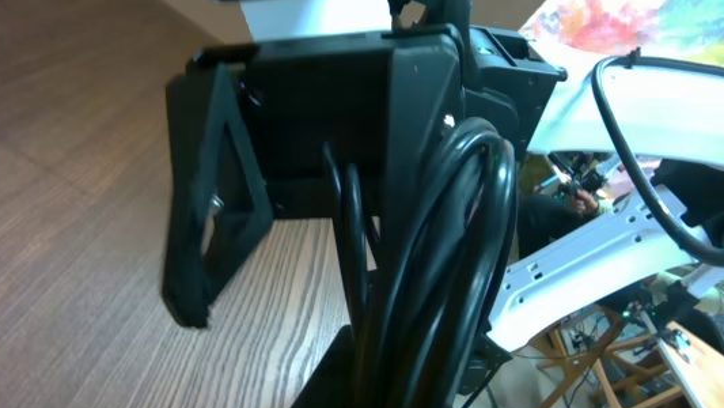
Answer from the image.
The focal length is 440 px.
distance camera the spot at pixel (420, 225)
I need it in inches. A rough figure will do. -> 3 in
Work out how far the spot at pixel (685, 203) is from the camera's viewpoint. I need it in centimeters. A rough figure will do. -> 34 cm
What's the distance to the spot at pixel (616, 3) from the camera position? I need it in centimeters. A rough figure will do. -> 209 cm
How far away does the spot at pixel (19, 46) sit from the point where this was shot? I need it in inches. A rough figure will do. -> 20 in
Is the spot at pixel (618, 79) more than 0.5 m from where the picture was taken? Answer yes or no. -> No
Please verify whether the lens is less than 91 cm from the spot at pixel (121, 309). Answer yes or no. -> Yes
